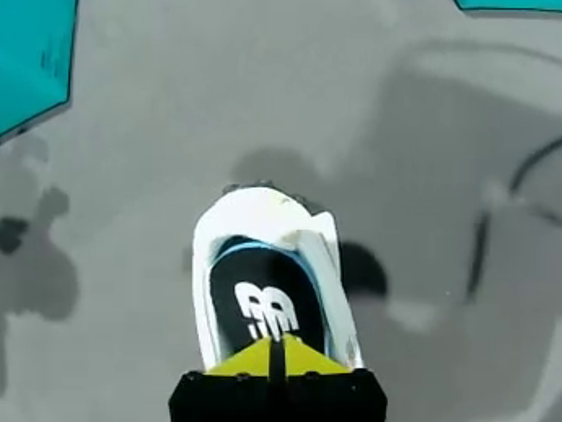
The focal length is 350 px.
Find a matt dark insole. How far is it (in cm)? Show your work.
Pixel: (264, 295)
Opposite edges: (212, 300), (316, 294)
Apparent size = sqrt((316 - 212)^2 + (300 - 294)^2) = 104 px
Physical size ≈ 5.5 cm
Distance from the camera = focal length * physical size / apparent size = 350 * 5.5 / 104 = 18.5 cm
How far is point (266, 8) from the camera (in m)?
0.285
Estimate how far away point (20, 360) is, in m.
0.276
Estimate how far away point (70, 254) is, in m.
0.280
